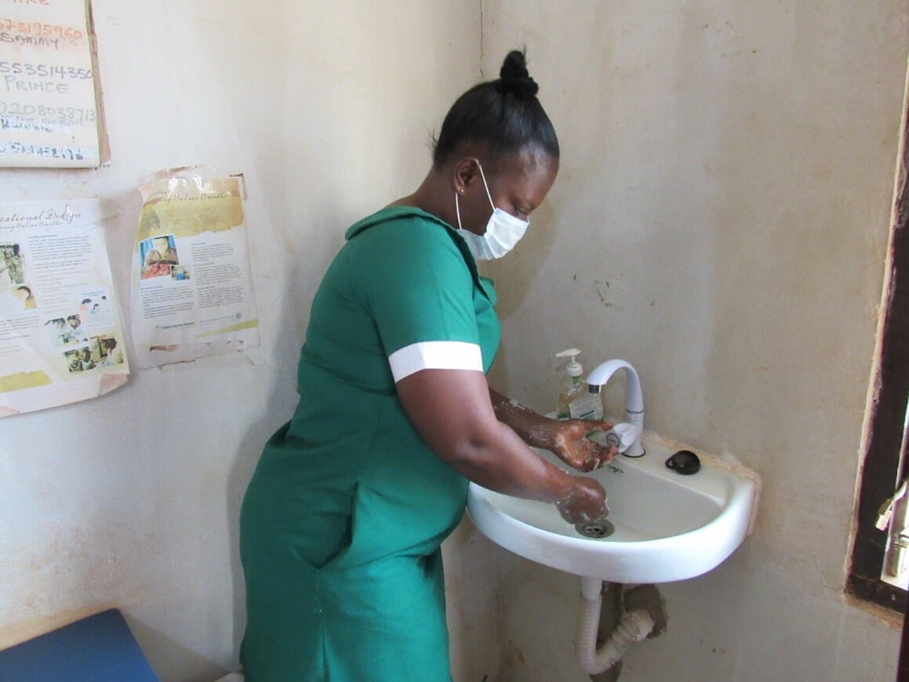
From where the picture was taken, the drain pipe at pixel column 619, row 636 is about 1.4 meters away.
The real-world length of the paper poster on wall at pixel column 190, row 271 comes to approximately 0.3 meters.
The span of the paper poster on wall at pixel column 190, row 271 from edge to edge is 0.2 meters.
